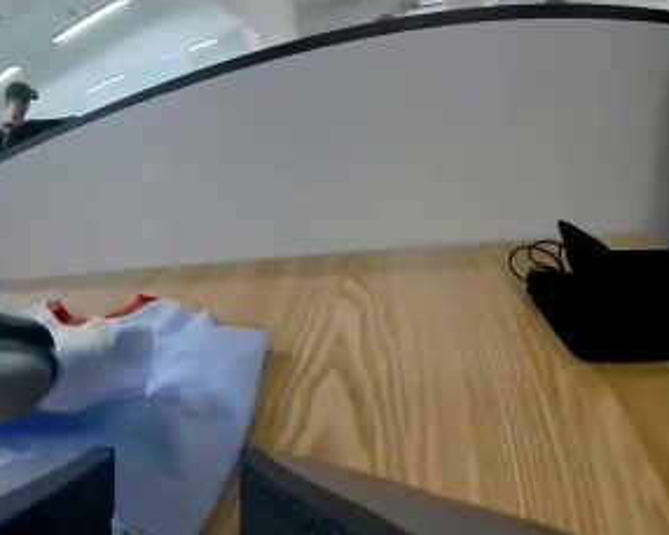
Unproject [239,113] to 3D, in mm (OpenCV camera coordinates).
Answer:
(-99, -182, 390)

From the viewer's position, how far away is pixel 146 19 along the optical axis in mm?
4073

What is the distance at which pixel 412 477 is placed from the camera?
0.168 m

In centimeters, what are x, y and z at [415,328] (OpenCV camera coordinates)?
(6.3, 4.6, 29.1)

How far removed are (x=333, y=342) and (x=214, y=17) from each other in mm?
5439

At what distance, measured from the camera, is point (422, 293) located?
0.341 metres

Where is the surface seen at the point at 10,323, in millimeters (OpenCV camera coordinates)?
(-129, 23, 102)

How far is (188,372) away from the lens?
21.0 cm

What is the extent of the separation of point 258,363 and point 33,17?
20.637 ft

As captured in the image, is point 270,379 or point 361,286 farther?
point 361,286

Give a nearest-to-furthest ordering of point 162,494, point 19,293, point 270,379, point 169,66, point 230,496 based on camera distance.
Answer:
point 162,494 < point 230,496 < point 270,379 < point 19,293 < point 169,66

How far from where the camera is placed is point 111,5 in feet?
10.131

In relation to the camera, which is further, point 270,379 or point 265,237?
point 265,237

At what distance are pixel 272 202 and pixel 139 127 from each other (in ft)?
0.661

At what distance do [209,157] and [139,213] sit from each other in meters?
0.137

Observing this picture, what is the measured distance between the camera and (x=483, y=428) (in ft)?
0.639

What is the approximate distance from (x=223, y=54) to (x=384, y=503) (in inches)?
222.20

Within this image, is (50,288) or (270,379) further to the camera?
(50,288)

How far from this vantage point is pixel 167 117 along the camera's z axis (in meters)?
0.390

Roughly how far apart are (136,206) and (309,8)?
646.0cm

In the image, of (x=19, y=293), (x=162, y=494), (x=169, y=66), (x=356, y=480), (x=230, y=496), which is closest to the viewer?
(x=356, y=480)

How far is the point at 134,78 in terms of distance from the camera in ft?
14.683

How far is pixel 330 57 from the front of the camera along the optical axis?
0.365m
